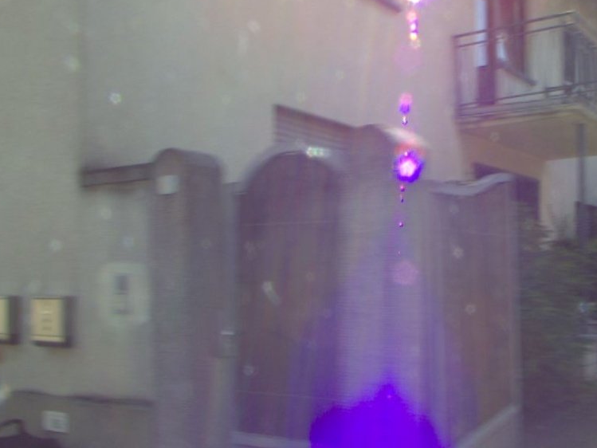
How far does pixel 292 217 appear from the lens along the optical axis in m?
4.38

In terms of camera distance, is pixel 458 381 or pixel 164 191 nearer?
pixel 458 381

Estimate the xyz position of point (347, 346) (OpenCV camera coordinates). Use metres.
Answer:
(0.25, 0.57, 3.80)

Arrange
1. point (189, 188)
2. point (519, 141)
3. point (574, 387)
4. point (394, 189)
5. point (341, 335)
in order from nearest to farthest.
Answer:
point (394, 189)
point (341, 335)
point (189, 188)
point (574, 387)
point (519, 141)

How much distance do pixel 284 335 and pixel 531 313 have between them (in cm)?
374

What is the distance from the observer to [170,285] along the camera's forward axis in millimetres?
4543

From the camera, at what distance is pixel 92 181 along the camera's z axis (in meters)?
5.05

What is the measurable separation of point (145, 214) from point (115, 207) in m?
0.27

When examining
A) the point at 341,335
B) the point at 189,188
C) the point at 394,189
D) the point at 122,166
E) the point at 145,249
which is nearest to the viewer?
the point at 394,189

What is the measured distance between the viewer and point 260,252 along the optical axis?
4.51 metres

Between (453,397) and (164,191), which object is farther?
(164,191)

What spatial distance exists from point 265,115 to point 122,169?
5.01 ft

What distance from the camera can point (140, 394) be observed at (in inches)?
187

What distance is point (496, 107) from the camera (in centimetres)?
1047

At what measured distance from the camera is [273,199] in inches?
175

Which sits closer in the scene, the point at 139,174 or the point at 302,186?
the point at 302,186

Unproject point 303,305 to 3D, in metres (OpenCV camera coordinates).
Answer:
(0.03, 0.43, 4.28)

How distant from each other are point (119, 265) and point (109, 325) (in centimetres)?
36

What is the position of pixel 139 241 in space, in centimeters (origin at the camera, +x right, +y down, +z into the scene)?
(-93, 11, 482)

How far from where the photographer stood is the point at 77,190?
520cm

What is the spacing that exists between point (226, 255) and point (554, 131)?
5.91m

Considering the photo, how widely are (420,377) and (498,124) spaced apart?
5812 millimetres

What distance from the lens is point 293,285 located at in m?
4.33
